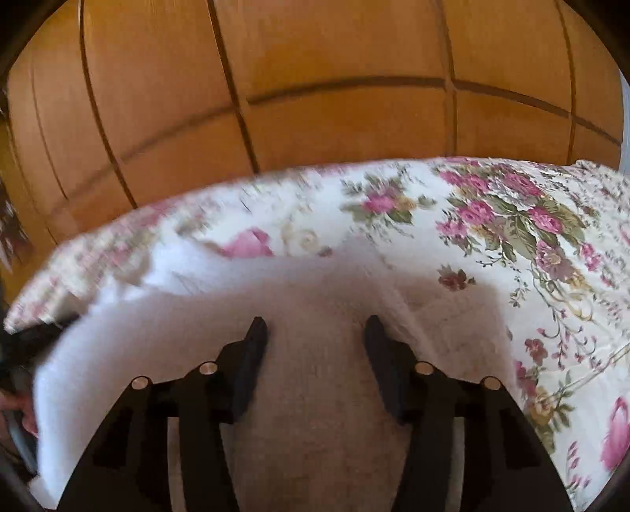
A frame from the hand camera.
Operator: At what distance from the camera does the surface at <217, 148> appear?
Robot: 424 millimeters
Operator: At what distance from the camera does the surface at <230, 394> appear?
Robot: 69 millimeters
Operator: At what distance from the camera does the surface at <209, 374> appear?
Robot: 72 millimeters
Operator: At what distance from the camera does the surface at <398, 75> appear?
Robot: 303 millimeters
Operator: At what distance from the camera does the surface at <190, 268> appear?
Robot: 206 millimeters
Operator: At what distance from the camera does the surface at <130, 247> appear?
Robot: 302 millimeters
